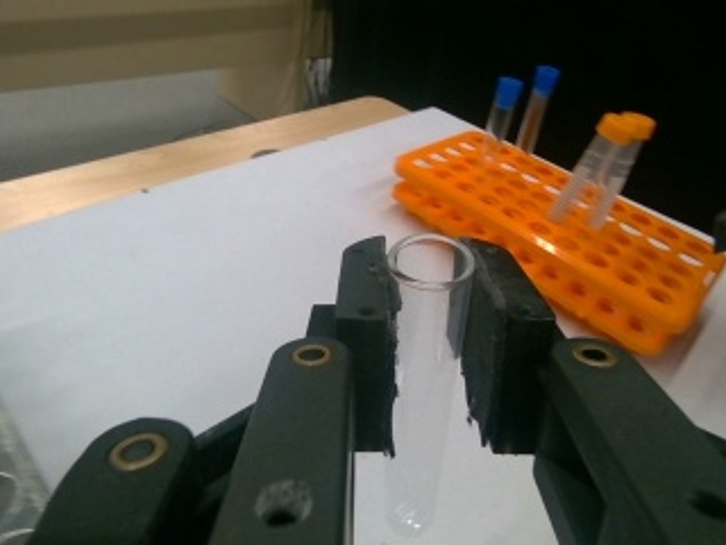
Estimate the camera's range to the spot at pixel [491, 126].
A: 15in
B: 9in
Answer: A: 15in
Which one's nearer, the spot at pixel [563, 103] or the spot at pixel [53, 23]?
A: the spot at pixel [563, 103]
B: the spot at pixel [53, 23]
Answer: A: the spot at pixel [563, 103]
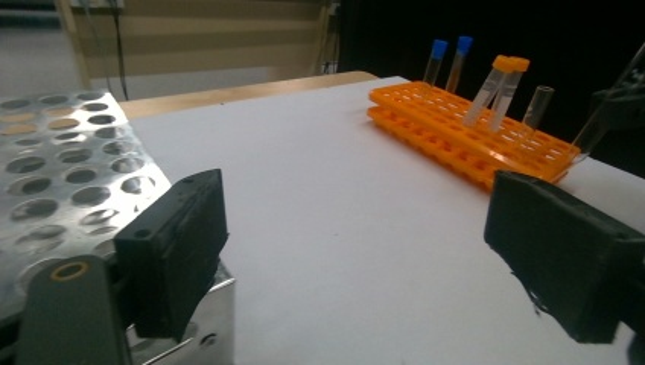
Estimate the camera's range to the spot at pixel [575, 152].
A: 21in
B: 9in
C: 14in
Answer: C: 14in
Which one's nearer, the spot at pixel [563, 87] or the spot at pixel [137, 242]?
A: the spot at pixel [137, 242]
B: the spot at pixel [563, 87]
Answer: A: the spot at pixel [137, 242]
